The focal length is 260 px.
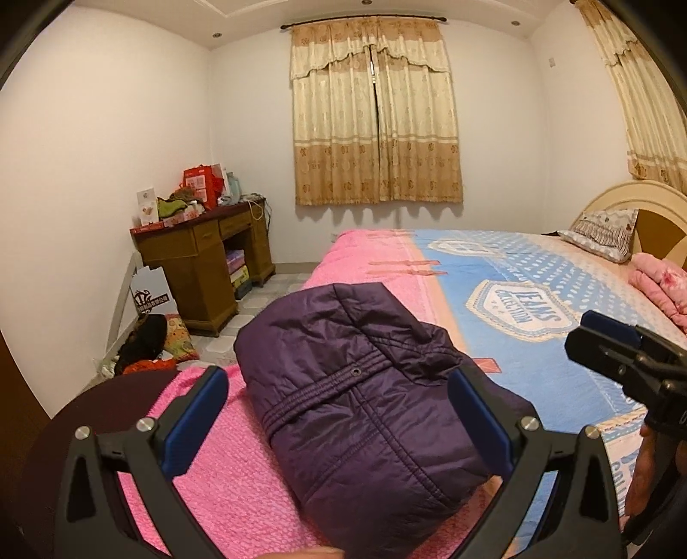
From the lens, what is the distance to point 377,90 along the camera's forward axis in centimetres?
162.7

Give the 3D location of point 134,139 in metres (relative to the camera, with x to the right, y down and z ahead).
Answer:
(-1.307, -1.015, 1.114)

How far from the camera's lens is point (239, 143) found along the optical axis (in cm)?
197.4

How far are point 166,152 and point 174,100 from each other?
19.34 inches

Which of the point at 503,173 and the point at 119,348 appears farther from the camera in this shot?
the point at 503,173

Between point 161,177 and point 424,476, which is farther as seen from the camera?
point 161,177

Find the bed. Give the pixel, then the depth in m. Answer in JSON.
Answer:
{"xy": [240, 486], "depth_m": 0.210}

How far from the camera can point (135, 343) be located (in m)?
1.115

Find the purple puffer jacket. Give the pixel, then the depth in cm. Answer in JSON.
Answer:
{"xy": [360, 400], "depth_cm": 21.9}

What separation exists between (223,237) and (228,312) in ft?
1.608

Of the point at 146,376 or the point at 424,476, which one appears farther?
the point at 146,376

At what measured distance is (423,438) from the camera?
6.67 inches

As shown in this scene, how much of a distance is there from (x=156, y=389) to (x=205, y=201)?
1.782 metres

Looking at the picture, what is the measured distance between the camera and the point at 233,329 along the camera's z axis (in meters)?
1.563

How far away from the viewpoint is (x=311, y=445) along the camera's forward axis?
19.9cm

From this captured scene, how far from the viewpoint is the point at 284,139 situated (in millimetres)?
1924

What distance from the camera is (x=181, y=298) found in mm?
1431

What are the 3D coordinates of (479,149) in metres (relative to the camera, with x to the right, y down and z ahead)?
(1.229, -1.213, 1.706)

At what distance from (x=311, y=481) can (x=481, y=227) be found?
2324mm
